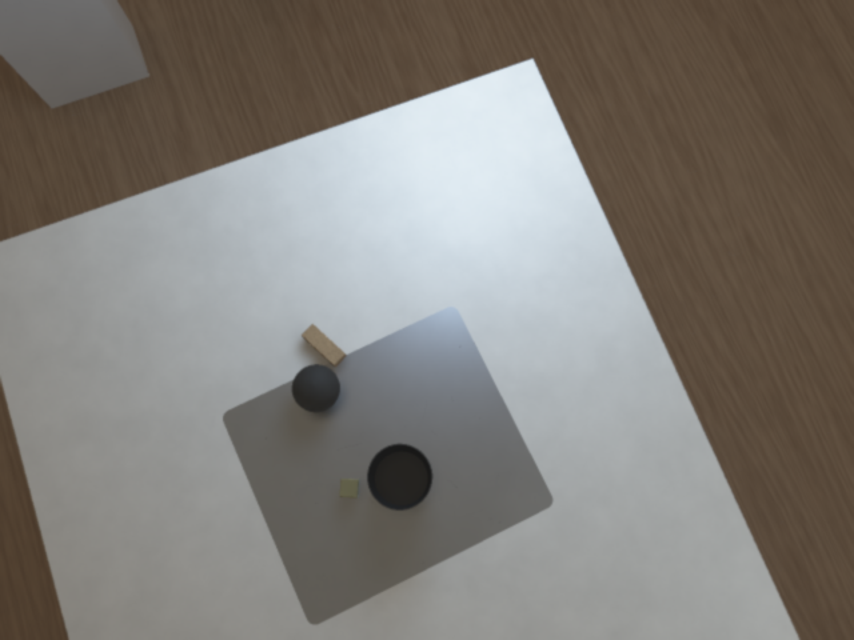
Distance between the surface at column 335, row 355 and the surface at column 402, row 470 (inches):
7
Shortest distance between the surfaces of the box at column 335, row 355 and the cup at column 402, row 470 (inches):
6
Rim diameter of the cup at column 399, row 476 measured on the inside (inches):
3
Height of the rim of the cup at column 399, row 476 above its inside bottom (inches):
3
